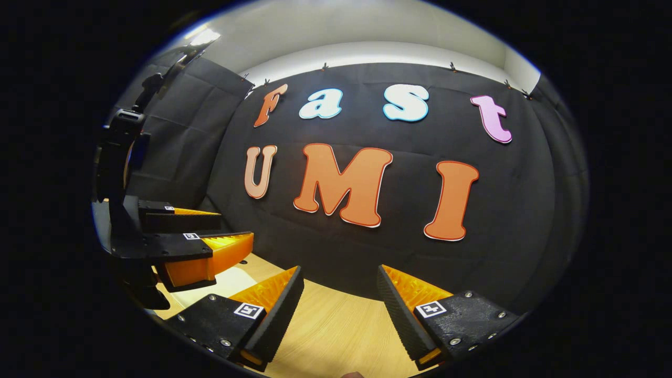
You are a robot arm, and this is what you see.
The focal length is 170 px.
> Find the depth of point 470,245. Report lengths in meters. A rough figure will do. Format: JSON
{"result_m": 0.41}
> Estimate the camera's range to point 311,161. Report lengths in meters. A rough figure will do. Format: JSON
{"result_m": 0.63}
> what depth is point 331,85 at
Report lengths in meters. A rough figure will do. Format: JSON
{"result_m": 0.61}
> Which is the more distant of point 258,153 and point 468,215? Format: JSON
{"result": "point 258,153"}
